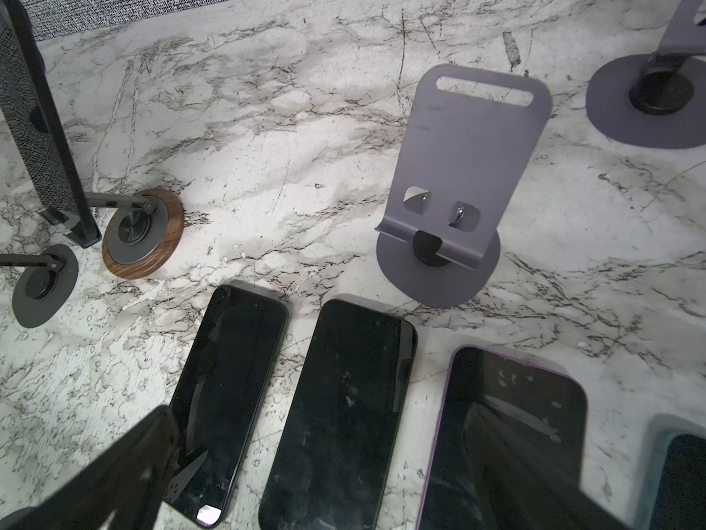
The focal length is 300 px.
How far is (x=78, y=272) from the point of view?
0.288 meters

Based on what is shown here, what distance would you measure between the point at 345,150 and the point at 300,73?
0.394 ft

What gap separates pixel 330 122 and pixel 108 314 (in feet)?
0.915

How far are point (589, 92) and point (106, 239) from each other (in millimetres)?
461

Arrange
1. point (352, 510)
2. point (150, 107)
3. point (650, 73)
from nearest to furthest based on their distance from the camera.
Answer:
point (352, 510) → point (650, 73) → point (150, 107)

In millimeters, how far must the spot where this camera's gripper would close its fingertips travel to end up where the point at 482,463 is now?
46

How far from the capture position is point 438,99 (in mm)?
151

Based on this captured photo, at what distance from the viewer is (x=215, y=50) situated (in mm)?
371

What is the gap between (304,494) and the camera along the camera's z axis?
0.189 metres

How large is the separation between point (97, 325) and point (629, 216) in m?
0.441

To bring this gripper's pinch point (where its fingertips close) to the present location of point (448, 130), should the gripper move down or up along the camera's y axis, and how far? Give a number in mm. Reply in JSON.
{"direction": "up", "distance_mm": 112}

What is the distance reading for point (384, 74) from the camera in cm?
30.2

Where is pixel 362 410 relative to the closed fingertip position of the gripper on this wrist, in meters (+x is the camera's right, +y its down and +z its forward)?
(0.015, 0.041, 0.103)

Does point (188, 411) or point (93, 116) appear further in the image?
point (93, 116)

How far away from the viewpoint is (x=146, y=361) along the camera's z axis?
0.242 meters

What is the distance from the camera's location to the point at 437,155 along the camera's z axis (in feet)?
0.529

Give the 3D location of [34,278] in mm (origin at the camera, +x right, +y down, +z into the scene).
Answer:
(-342, 14, 285)

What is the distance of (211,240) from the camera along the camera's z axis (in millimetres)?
272

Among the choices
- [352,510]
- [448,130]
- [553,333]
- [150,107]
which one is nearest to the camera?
[448,130]

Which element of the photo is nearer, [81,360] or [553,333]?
[553,333]

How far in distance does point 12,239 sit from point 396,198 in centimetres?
46.8

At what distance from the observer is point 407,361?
0.204 meters

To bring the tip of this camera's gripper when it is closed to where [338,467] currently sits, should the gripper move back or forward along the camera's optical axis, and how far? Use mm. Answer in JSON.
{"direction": "forward", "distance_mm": 95}

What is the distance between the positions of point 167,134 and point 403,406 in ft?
1.218

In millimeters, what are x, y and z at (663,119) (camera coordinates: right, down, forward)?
(225, -100, 240)

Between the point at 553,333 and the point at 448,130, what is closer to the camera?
the point at 448,130

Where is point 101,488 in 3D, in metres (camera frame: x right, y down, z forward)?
(-0.056, 0.046, 0.061)
